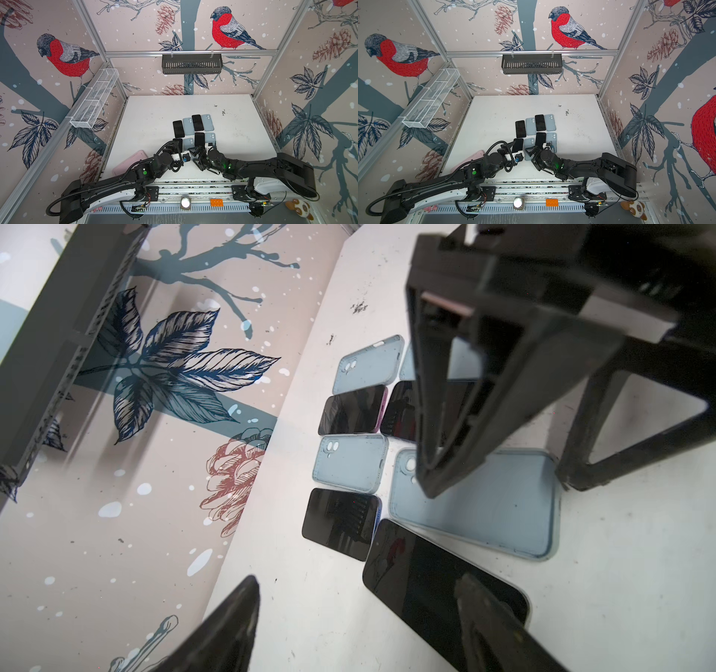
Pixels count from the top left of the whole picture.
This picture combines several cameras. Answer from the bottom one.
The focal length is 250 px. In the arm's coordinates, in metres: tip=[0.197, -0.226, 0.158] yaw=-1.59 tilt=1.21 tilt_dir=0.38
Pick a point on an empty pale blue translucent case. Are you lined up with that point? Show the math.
Empty pale blue translucent case: at (484, 507)
Going straight down, the gripper lands at: (505, 598)
Error right in the picture ≈ 0.003 m
Error up in the picture ≈ 0.063 m
Picture right, in the arm's axes = (cos(yaw), sin(yaw)) = (cos(-1.59), sin(-1.59)) = (-0.019, -1.000)
Picture up, in the arm's axes = (-sin(yaw), cos(yaw)) = (1.000, -0.019)
Move = error right × picture right + error up × picture up = 0.003 × (-0.019, -1.000) + 0.063 × (1.000, -0.019) = (0.063, -0.004) m
New position = tip + move = (0.197, -0.226) + (0.063, -0.004) = (0.260, -0.230) m
Distance to move = √(0.063² + (-0.004)²) = 0.063 m
Lined up (within 0.02 m)? 0.063 ≥ 0.02, so no
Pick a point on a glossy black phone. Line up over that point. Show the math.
Glossy black phone: at (426, 584)
Going straight down, the gripper lands at: (505, 598)
Error right in the picture ≈ -0.060 m
Error up in the picture ≈ 0.012 m
Picture right, in the arm's axes = (cos(yaw), sin(yaw)) = (cos(-1.59), sin(-1.59)) = (-0.019, -1.000)
Picture up, in the arm's axes = (-sin(yaw), cos(yaw)) = (1.000, -0.019)
Move = error right × picture right + error up × picture up = -0.060 × (-0.019, -1.000) + 0.012 × (1.000, -0.019) = (0.013, 0.060) m
New position = tip + move = (0.197, -0.226) + (0.013, 0.060) = (0.210, -0.166) m
Distance to move = √(0.013² + 0.060²) = 0.061 m
Lined up to begin with (within 0.02 m)? 0.061 ≥ 0.02, so no
